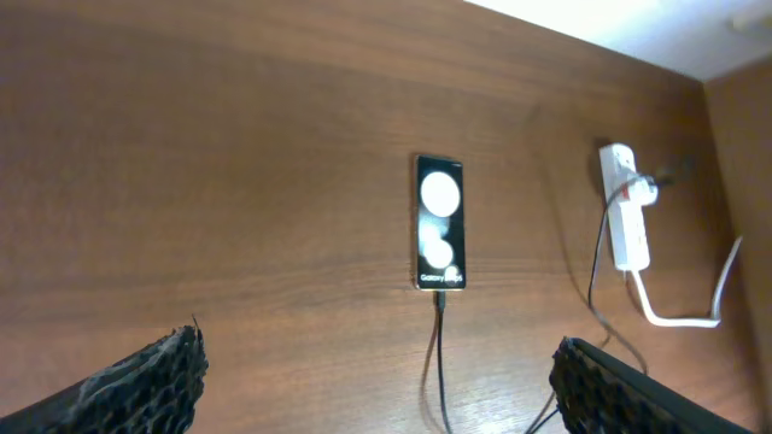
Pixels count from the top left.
Does aligning the hand with the phone involve moving right? (Y/N)
=> Y
Forward gap along the tool axis between gripper tips and the phone? I need it in mm.
=> Along where the gripper points, the separation between its tips and the phone is 373 millimetres.
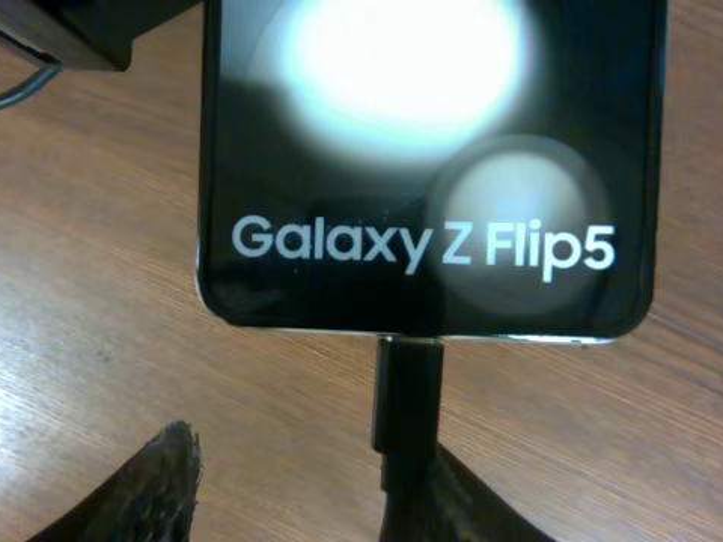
Does aligning the hand with the phone at (430, 137) involve moving right? (Y/N)
=> Y
Forward gap along the tool axis between gripper tips and the phone at (430, 137)? I need it in mm.
=> Along where the gripper points, the separation between its tips and the phone at (430, 137) is 8 millimetres.
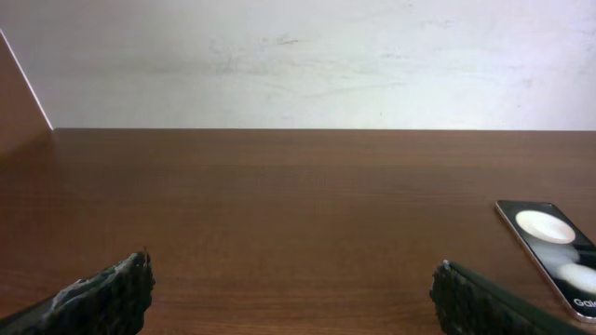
Does aligning the hand with the phone involve moving right? (Y/N)
=> Y
Forward gap along the tool axis between gripper tips and the phone? I need it in mm.
=> Along where the gripper points, the separation between its tips and the phone is 181 millimetres.
